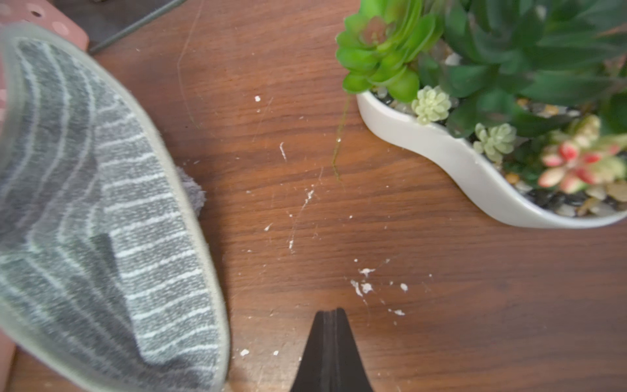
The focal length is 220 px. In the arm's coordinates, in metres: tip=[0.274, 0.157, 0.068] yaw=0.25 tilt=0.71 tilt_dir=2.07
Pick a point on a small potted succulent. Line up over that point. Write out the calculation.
Small potted succulent: at (490, 85)
Going straight down, the gripper lands at: (338, 297)
Offset right in the picture ≈ 0.073 m
Offset up in the picture ≈ 0.092 m
Picture right, in the arm's axes = (cos(yaw), sin(yaw)) = (cos(0.25), sin(0.25)) = (0.969, 0.247)
Picture up, in the arm's axes = (-sin(yaw), cos(yaw)) = (-0.247, 0.969)
Move = offset right × picture right + offset up × picture up = 0.073 × (0.969, 0.247) + 0.092 × (-0.247, 0.969) = (0.048, 0.107) m
New position = tip + move = (0.274, 0.157) + (0.048, 0.107) = (0.322, 0.264) m
Distance to move = √(0.048² + 0.107²) = 0.117 m
Already lined up (within 0.02 m)? 0.117 ≥ 0.02, so no
